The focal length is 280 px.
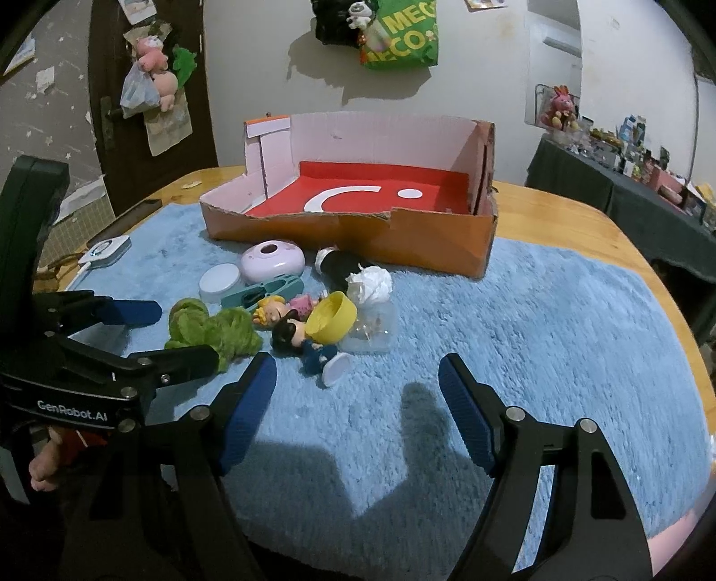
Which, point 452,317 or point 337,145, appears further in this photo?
point 337,145

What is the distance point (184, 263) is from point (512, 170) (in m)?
1.41

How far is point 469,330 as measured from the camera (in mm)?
164

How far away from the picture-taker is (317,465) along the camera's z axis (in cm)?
10.5

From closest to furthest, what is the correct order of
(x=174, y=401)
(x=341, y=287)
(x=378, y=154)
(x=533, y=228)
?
(x=174, y=401)
(x=341, y=287)
(x=533, y=228)
(x=378, y=154)

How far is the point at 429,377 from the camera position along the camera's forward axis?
0.14 metres

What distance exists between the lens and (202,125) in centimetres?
127.4

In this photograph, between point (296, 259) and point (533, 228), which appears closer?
point (296, 259)

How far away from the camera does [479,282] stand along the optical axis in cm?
20.2

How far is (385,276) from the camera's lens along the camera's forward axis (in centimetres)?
18.2

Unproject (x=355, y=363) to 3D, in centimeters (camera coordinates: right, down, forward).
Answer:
(-0.1, 4.4, 15.0)

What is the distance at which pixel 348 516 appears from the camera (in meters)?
0.09

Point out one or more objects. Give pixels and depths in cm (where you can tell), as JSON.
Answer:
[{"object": "wooden table", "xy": [560, 215], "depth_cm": 33.3}, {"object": "green plush", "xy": [215, 331], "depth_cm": 14.2}, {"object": "orange cardboard box", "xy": [403, 242], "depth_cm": 19.7}, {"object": "yellow cup", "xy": [334, 317], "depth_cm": 14.1}, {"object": "cable", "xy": [83, 269]}]

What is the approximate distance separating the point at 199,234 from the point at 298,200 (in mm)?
131

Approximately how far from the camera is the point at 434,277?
20.9 cm

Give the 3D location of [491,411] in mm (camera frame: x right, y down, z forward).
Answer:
(42, 39, 72)

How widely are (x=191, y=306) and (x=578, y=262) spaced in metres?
0.34

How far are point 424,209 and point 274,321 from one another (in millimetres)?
221
